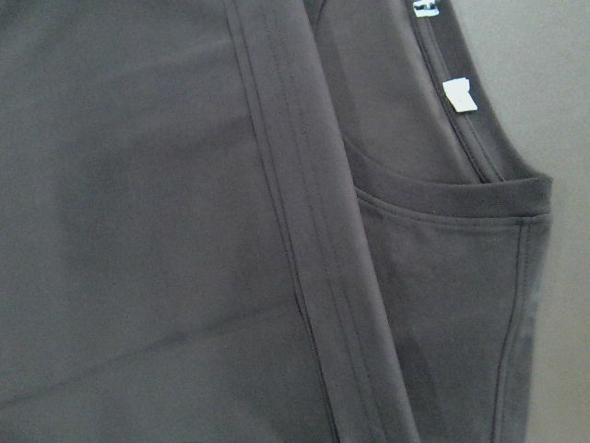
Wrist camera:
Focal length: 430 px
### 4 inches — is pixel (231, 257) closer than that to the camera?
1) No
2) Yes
1

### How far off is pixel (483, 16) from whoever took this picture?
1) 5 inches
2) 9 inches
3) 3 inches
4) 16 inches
2

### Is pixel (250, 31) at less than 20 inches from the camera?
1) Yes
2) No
1

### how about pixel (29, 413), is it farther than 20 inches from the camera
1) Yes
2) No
2

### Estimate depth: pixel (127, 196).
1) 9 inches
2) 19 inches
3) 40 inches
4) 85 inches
1

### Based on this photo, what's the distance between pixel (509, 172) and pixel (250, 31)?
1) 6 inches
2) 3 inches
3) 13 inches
1

